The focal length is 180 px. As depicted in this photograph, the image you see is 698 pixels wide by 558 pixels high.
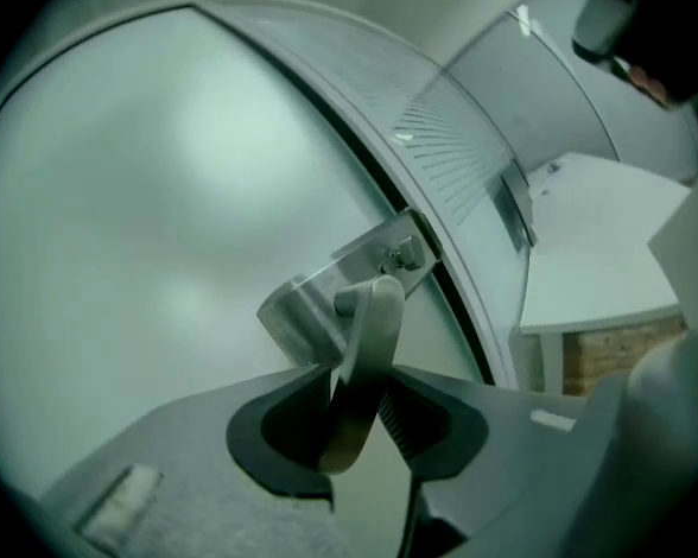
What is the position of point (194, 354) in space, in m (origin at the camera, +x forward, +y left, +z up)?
(0.090, 0.100, -0.049)

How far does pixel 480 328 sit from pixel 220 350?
0.898ft

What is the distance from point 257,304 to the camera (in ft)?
0.40

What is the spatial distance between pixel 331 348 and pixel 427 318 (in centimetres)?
12.7

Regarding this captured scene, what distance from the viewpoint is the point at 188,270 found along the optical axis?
9.7 centimetres

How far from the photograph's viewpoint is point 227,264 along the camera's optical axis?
11.0cm

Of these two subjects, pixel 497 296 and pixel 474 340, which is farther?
pixel 497 296

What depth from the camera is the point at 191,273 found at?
0.320 ft

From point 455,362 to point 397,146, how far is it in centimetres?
29.0

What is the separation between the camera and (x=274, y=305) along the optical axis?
0.414 ft

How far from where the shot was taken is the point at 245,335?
0.11 m

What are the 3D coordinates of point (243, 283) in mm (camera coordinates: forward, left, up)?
(114, 73, -3)

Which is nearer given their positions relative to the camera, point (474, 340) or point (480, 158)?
point (474, 340)

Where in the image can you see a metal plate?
(376, 255)

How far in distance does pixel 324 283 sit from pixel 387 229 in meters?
0.07

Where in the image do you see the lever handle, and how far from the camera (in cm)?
(368, 335), 9.2 cm

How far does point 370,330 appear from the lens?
92 millimetres

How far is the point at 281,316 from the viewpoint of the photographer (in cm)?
12.7

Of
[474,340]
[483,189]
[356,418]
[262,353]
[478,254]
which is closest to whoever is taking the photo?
[356,418]
